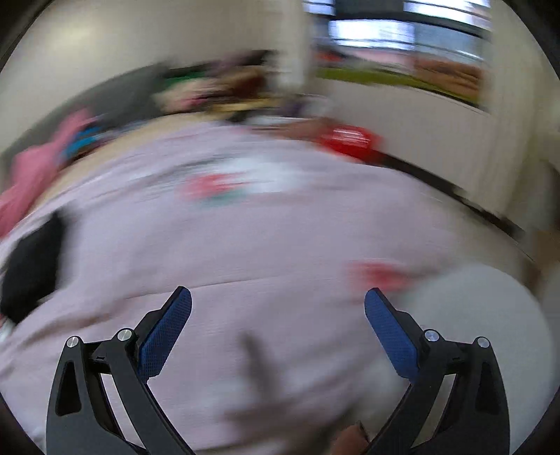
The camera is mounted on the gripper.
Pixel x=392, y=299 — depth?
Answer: around 0.147m
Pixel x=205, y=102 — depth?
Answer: around 1.377m
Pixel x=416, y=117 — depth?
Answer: around 1.040m
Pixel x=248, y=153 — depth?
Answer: around 0.392m
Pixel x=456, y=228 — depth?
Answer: around 0.198m
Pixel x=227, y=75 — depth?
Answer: around 1.396m
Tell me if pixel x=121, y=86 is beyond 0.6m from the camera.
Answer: yes
